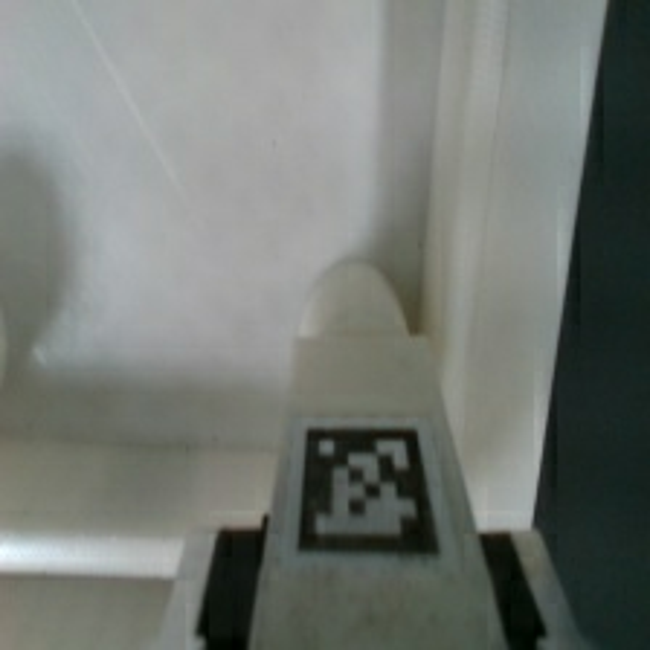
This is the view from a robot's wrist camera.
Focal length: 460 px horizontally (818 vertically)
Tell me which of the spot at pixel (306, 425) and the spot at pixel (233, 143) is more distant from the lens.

The spot at pixel (233, 143)

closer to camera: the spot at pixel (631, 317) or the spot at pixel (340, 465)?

The spot at pixel (340, 465)

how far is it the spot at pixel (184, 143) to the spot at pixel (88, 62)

About 1 in

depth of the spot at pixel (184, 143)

About 5 in

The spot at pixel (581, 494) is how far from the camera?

About 6 in

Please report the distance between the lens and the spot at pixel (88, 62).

About 5 in

